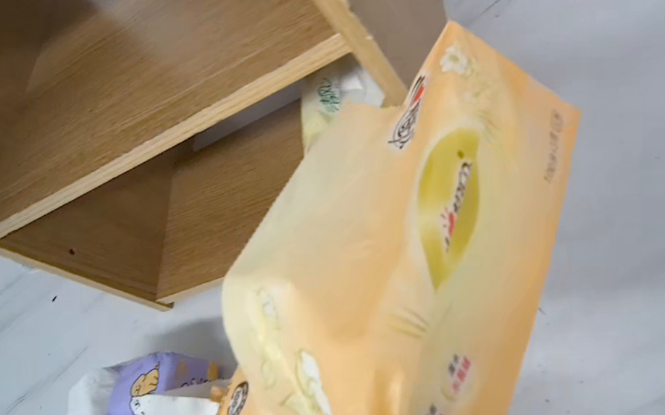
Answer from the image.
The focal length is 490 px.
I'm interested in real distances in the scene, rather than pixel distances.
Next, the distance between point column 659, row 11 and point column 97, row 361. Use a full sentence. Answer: Point column 659, row 11 and point column 97, row 361 are 23 inches apart.
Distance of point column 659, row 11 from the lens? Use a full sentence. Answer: The camera is separated from point column 659, row 11 by 12 inches.
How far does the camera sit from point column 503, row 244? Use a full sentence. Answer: Seen from the camera, point column 503, row 244 lies at a depth of 5 inches.
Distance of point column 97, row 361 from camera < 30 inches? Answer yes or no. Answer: yes
